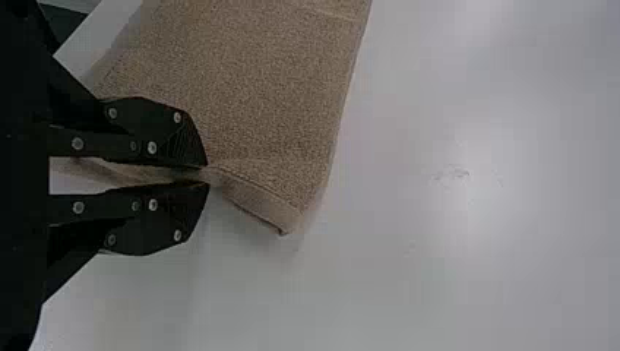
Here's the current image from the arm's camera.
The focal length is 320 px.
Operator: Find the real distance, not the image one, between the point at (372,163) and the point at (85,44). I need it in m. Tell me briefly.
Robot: 0.22 m or so.
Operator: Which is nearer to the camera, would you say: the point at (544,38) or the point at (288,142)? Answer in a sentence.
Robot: Pretty sure it's the point at (288,142).
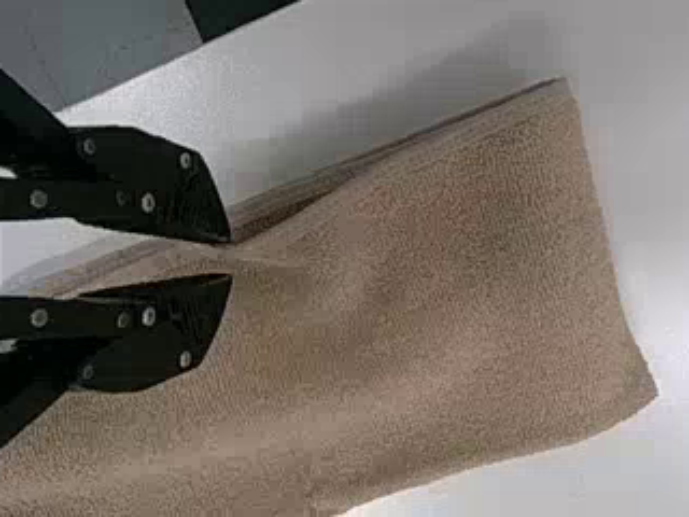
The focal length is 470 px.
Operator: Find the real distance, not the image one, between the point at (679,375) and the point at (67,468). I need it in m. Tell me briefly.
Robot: 0.34 m or so.
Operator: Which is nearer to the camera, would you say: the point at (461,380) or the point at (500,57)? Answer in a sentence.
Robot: Pretty sure it's the point at (500,57).
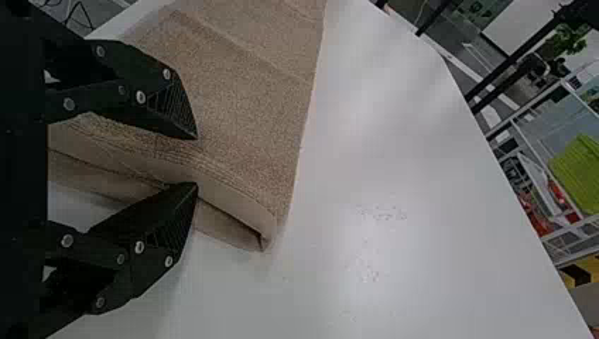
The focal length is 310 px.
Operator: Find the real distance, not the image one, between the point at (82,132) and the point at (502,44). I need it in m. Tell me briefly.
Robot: 8.64 m or so.
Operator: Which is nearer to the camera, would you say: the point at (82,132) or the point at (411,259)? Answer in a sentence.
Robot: Pretty sure it's the point at (82,132).
